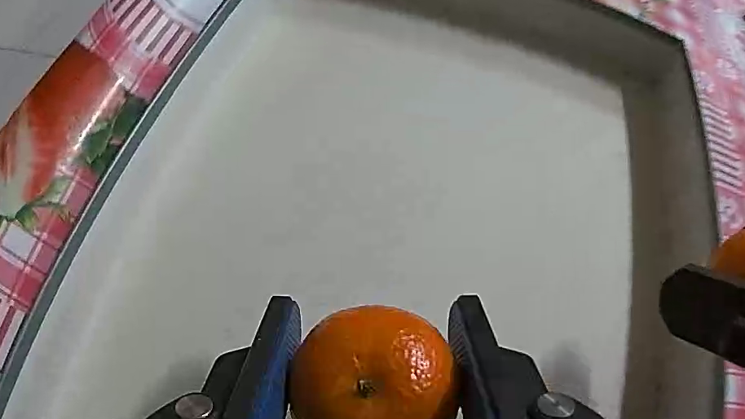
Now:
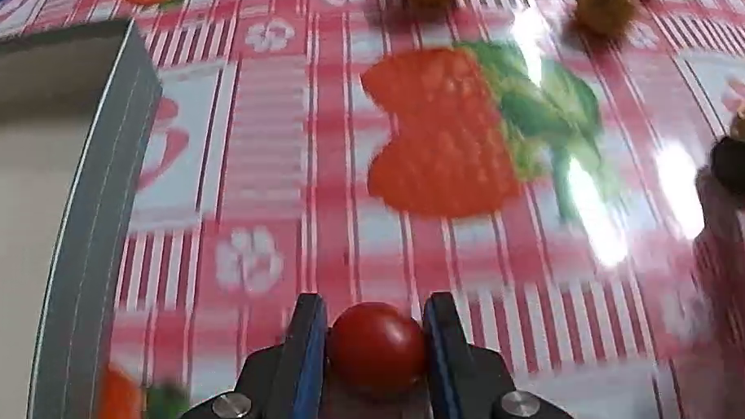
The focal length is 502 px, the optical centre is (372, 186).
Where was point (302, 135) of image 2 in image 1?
[736, 153]
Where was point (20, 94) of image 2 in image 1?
[559, 36]
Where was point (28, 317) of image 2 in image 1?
[611, 205]
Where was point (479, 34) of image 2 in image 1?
out of view
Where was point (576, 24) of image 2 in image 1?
out of view
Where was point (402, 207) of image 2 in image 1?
out of view
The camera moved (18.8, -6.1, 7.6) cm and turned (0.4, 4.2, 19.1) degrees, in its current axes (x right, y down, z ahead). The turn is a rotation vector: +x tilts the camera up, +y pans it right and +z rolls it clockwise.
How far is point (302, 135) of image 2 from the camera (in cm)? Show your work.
In image 1: (736, 153)
Lens distortion: too large to triangulate
Depth by eye ≈ 16.0 cm
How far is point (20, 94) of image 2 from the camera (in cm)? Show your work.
In image 1: (559, 36)
Lens distortion: too large to triangulate
Depth by eye ≈ 16.2 cm
